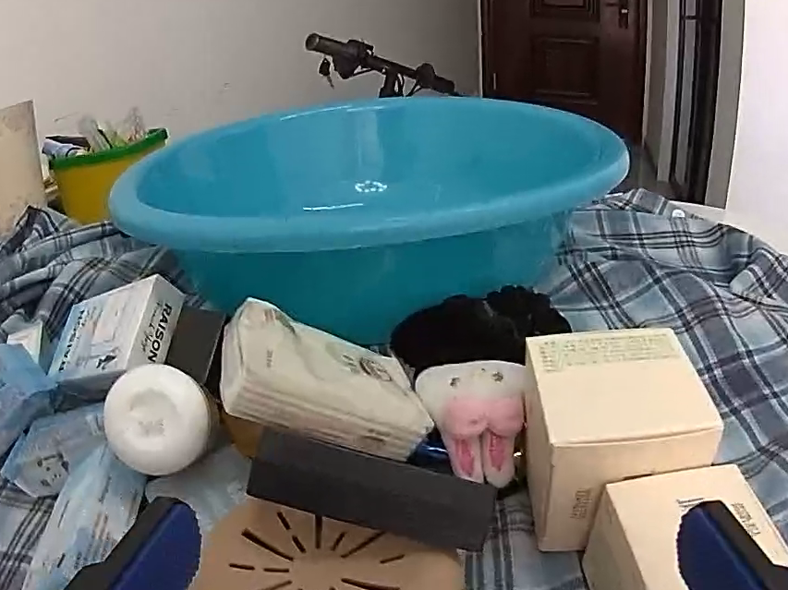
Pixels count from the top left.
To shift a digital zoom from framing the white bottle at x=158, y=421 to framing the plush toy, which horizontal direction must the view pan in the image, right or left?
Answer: right
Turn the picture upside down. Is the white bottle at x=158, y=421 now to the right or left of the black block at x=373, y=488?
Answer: right
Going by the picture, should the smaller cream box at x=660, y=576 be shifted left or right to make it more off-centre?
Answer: right
